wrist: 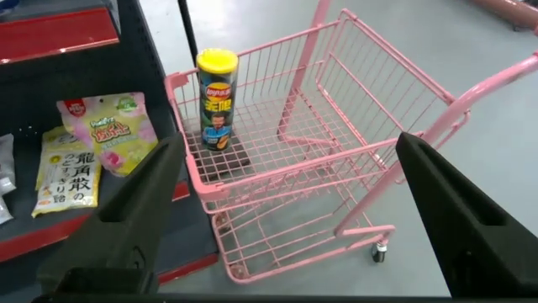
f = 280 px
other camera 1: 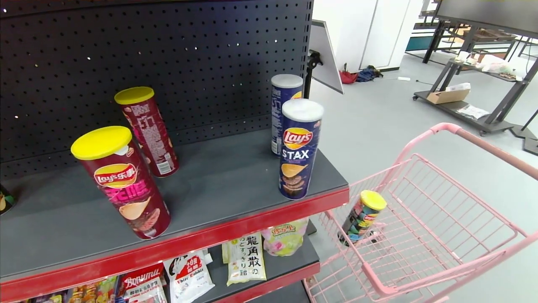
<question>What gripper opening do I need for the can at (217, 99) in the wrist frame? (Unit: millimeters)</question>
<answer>58</answer>
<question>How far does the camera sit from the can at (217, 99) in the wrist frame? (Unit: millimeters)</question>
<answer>490</answer>
